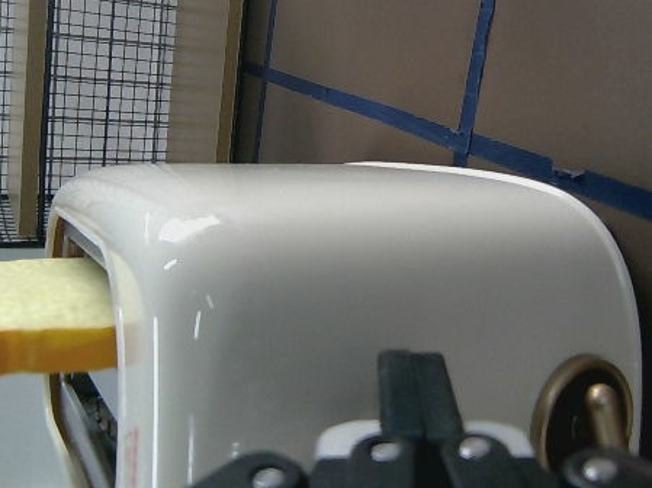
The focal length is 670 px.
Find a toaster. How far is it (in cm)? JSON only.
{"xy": [263, 281], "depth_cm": 16.2}
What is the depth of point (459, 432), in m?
0.120
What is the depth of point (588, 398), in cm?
18.6
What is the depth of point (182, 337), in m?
0.155
